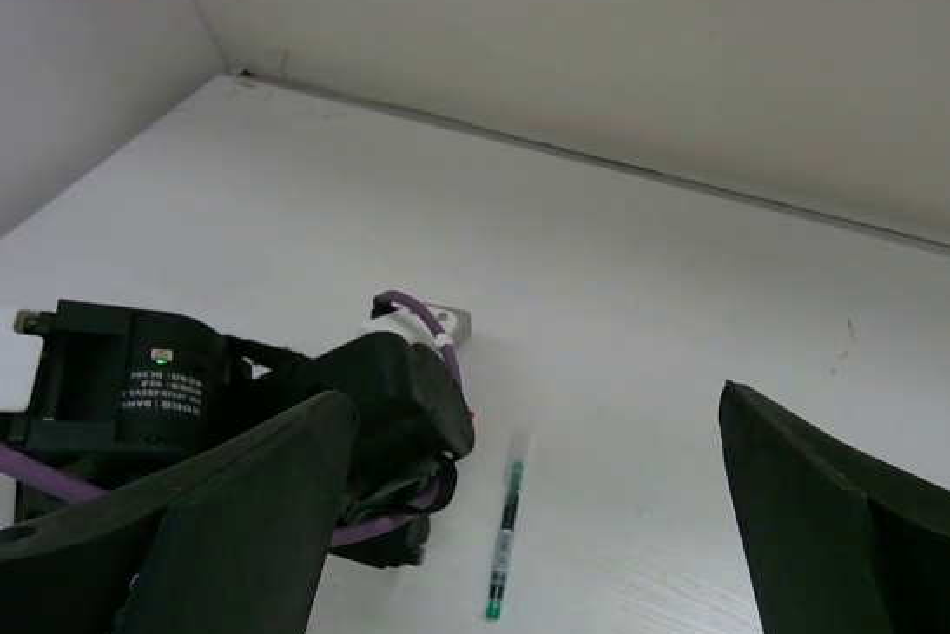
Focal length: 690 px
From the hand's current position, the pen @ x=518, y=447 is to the left.
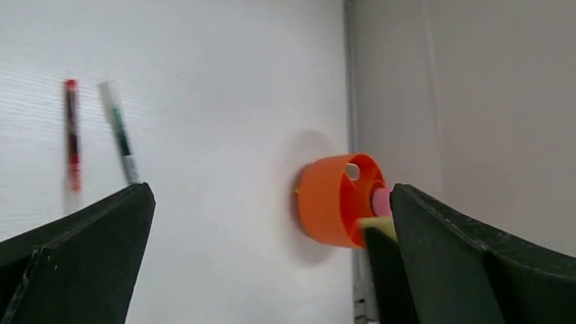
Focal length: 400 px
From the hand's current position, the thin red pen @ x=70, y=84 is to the left.
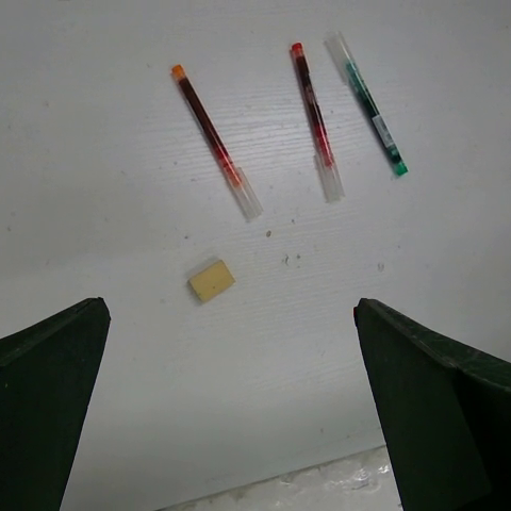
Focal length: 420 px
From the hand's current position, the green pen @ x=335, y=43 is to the right.
